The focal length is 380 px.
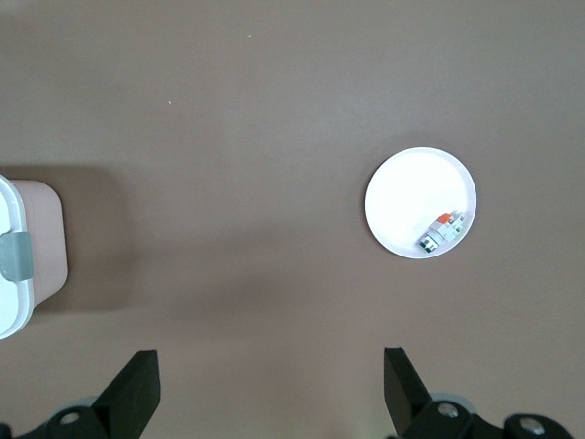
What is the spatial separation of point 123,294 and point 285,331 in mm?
292

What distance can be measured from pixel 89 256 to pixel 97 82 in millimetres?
295

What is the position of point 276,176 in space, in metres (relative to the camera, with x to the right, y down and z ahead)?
(-0.026, -0.073, 0.640)

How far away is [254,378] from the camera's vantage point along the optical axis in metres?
0.687

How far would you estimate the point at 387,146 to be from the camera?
0.630m

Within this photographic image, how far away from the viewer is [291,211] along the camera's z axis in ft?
2.123

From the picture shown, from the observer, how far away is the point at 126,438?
122 millimetres

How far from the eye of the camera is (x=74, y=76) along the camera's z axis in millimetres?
624

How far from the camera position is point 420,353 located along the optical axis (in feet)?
2.220

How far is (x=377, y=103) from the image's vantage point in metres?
0.622

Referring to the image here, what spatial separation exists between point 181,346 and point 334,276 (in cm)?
30.2

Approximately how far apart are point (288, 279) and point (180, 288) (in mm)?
190

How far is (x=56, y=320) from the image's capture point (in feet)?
2.226

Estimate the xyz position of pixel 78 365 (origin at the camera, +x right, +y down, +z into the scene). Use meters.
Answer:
(-0.387, 0.264, 0.689)

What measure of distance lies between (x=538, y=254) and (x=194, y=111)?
631 mm

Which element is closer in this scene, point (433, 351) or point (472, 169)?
point (472, 169)

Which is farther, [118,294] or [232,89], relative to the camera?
[118,294]

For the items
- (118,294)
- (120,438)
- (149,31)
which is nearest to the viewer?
(120,438)

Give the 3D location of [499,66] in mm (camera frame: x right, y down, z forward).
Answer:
(337, -249, 611)

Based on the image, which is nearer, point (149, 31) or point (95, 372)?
point (149, 31)

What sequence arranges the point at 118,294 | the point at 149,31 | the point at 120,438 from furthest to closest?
the point at 118,294 → the point at 149,31 → the point at 120,438

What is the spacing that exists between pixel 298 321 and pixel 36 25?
0.653 meters

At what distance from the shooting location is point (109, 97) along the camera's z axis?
627 millimetres
